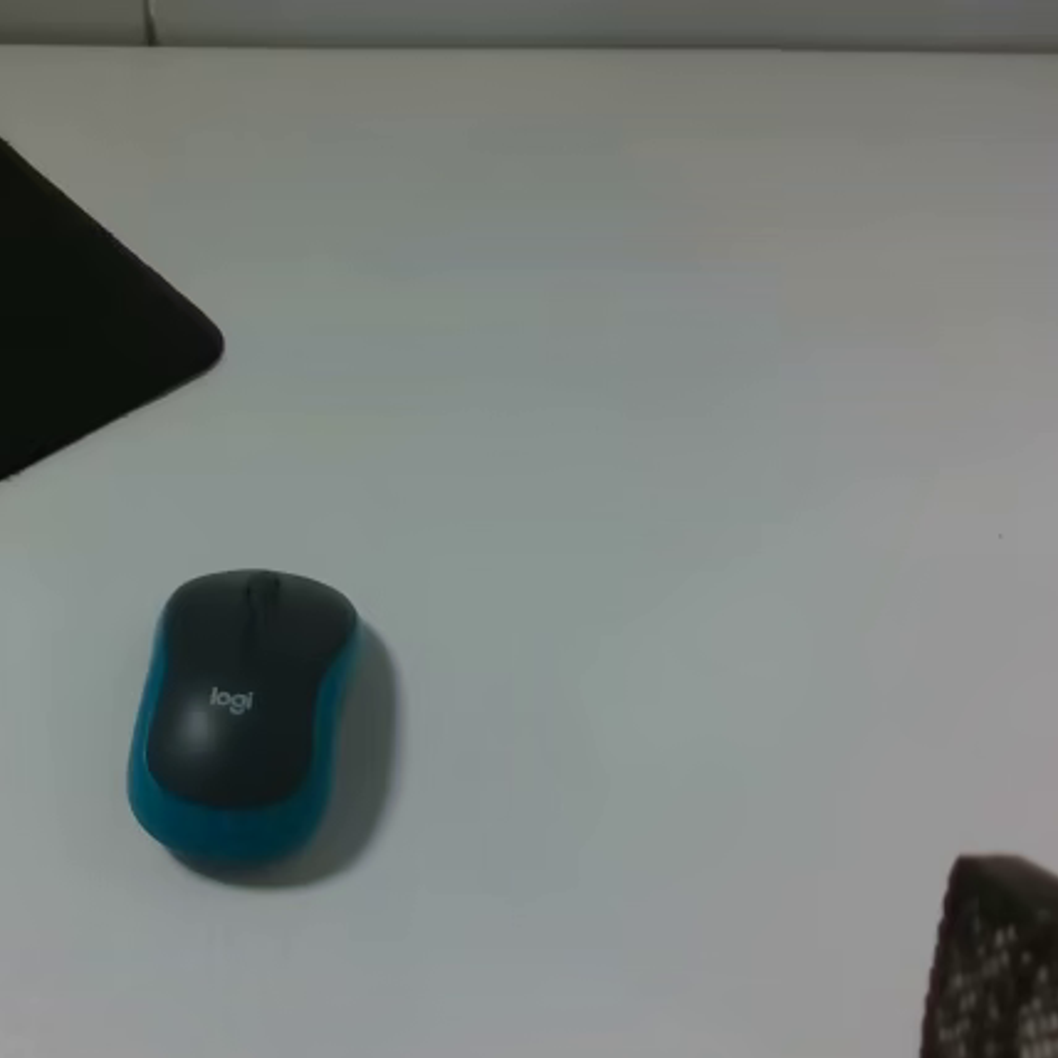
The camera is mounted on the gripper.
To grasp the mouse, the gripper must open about 5.2 cm.
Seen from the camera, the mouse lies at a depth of 38.6 cm.
